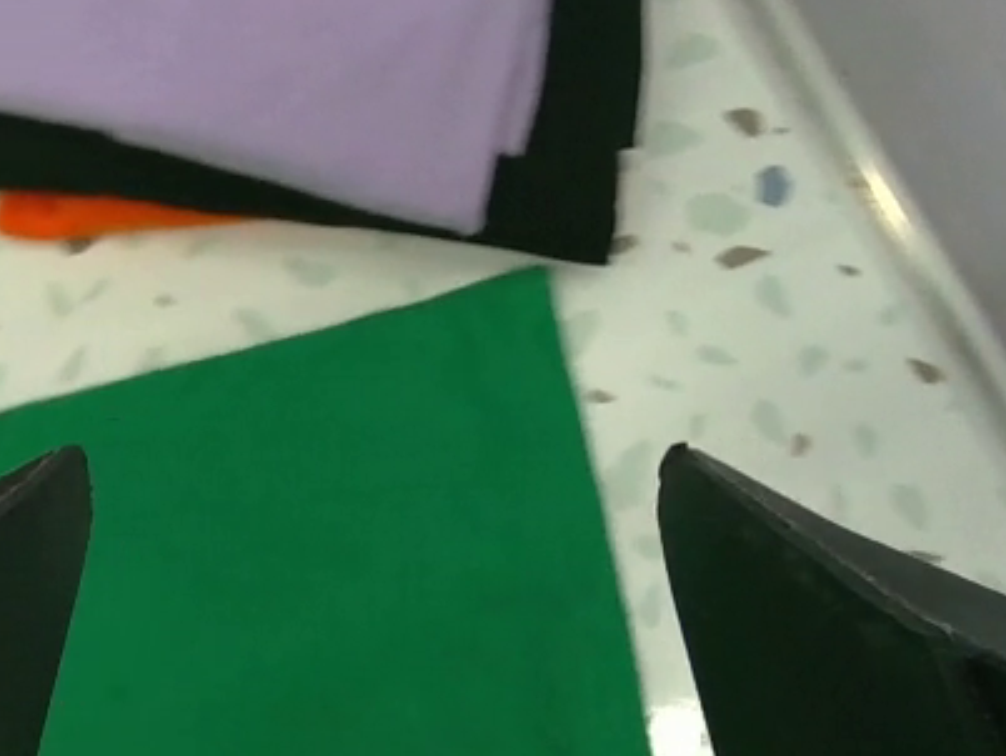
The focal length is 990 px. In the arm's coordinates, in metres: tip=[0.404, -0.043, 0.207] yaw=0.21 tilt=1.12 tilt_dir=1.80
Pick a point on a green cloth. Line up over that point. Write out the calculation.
Green cloth: pixel (346, 714)
Spot straight below the gripper: (398, 544)
Gap right in the picture ≈ -0.018 m
Gap up in the picture ≈ -0.055 m
Picture right, in the arm's axes = (cos(yaw), sin(yaw)) = (cos(0.21), sin(0.21)) = (0.978, 0.208)
Picture up, in the arm's axes = (-sin(yaw), cos(yaw)) = (-0.208, 0.978)
Move = gap right × picture right + gap up × picture up = -0.018 × (0.978, 0.208) + (-0.055) × (-0.208, 0.978) = (-0.006, -0.058) m
Target = tip + move = (0.404, -0.043) + (-0.006, -0.058) = (0.398, -0.101) m
Length of the move = √((-0.006)² + (-0.058)²) = 0.058 m
Lined up to begin with (within 0.02 m)? 0.058 ≥ 0.02, so no
